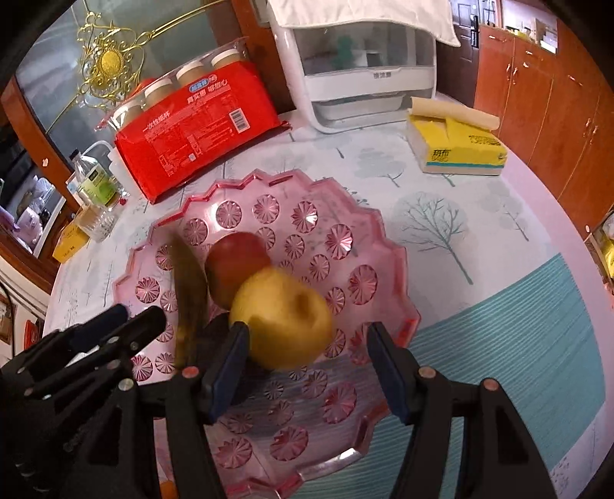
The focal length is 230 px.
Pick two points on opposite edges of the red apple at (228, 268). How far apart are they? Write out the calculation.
Actual span ≈ 6.9 cm
Edges: (209, 289), (260, 236)
Span in the image = √((260 − 209)² + (289 − 236)²) = 74 px
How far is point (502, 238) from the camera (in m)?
0.200
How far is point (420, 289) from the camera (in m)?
0.198
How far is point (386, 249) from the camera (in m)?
0.151
